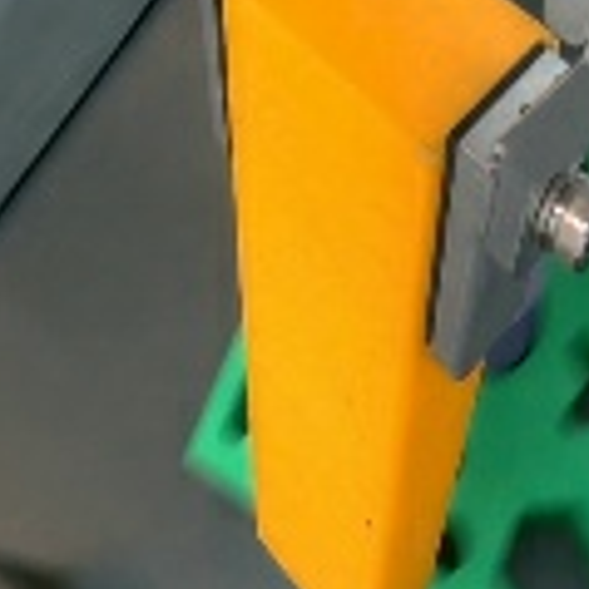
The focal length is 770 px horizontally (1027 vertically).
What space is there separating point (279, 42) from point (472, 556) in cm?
27.4

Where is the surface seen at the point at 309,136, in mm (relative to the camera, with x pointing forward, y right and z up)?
(140, 3, 21)

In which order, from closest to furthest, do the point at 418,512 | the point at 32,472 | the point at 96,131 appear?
the point at 418,512 → the point at 32,472 → the point at 96,131

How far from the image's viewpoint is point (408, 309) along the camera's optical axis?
14.0cm

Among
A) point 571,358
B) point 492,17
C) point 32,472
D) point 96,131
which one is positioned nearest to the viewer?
point 492,17

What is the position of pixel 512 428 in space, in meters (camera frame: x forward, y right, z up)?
(0.375, 0.108, -0.050)

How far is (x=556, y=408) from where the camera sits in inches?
14.67

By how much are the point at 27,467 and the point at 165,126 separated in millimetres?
191

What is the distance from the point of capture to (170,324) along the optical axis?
19.32 inches

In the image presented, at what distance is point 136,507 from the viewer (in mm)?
464

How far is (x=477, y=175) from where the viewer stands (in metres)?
0.11

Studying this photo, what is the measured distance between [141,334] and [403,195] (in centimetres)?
38.6

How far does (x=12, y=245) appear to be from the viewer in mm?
534

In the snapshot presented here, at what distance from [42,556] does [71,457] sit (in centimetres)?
4.8

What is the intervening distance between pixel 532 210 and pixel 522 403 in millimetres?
282

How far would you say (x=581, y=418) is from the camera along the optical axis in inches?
15.04

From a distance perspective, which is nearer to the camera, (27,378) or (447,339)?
(447,339)

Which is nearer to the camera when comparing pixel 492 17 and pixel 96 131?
pixel 492 17

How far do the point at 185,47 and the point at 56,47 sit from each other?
0.09 metres

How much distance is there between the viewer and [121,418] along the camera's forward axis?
0.48 meters

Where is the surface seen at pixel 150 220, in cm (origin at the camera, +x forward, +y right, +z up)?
(51.4, -9.4, 3.6)

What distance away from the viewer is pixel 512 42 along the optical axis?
130 millimetres

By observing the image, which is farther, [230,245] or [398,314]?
[230,245]
